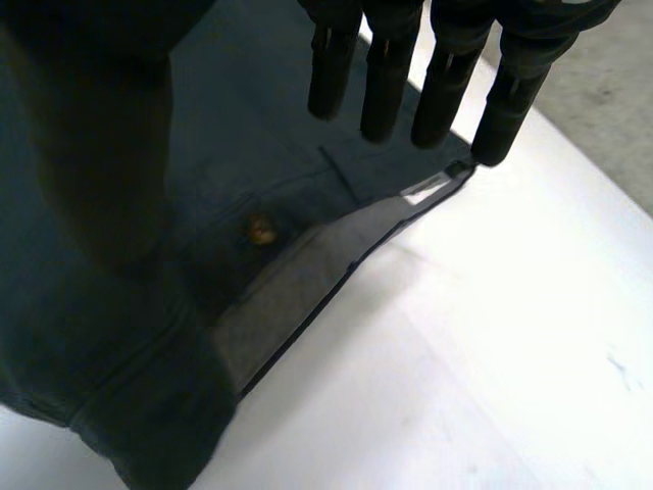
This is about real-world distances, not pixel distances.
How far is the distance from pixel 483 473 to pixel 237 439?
0.14m

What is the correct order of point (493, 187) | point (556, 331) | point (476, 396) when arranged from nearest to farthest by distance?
point (476, 396) < point (556, 331) < point (493, 187)

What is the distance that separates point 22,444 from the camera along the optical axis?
0.14 meters

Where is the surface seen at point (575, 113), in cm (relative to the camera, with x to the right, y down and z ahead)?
(39.0, -19.7, 61.3)

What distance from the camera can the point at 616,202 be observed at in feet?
1.84

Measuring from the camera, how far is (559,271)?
0.38m

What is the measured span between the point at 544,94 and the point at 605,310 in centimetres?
40.3

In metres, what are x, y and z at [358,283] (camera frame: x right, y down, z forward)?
(0.023, 0.026, 0.255)

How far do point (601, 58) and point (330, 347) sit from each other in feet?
2.02

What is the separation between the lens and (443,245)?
0.32 meters

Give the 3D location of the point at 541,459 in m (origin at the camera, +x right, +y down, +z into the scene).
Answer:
(0.132, 0.132, 0.240)

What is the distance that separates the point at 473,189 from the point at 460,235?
0.08m

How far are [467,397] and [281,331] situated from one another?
0.402 feet

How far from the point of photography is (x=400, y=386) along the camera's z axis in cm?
22.4

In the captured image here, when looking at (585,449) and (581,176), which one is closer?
(585,449)

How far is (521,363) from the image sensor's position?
0.28 meters

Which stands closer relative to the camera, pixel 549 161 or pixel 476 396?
pixel 476 396

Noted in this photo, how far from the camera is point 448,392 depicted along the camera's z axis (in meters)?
0.24

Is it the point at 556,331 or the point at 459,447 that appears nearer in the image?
the point at 459,447

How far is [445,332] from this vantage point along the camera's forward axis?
264mm

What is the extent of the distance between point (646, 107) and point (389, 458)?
0.62 m

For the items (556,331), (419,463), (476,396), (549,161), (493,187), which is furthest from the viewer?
(549,161)

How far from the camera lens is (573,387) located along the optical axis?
293 mm
